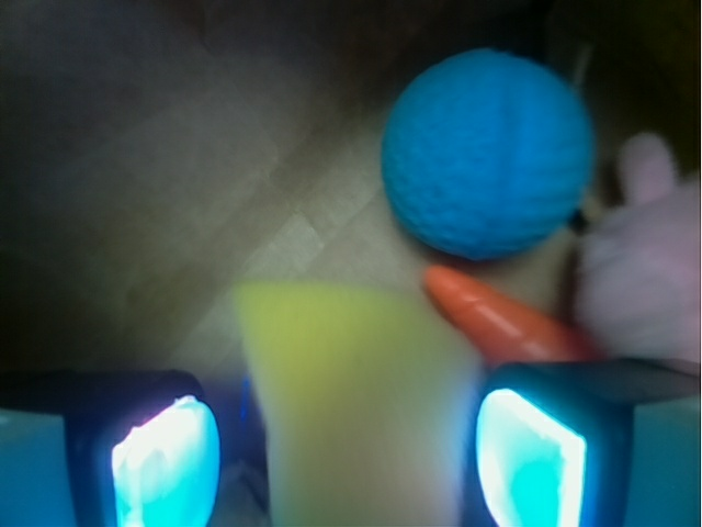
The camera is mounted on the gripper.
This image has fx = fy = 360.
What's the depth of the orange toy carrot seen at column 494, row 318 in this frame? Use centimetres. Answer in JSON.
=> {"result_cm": 7.3}
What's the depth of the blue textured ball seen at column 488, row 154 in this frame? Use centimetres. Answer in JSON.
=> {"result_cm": 5.6}
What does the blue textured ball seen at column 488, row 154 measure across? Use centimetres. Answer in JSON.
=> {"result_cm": 3.7}
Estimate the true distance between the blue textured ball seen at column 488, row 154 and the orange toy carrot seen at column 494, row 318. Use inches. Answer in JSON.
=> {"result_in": 1.4}
